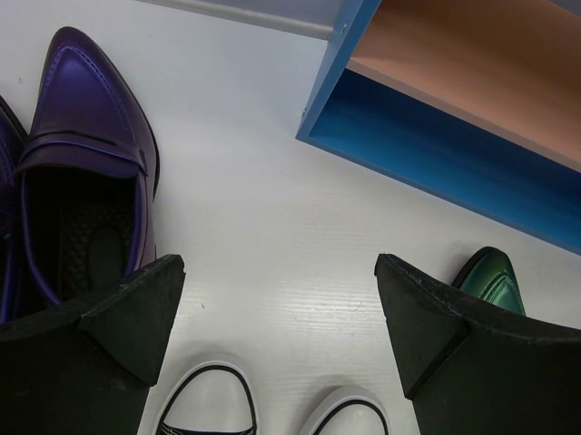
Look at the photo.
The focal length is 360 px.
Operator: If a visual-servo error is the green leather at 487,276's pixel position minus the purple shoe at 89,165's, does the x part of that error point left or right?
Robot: right
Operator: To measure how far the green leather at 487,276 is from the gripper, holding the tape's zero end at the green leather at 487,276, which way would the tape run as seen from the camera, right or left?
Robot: left
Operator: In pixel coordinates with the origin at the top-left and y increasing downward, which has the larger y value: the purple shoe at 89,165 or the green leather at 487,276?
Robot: the green leather
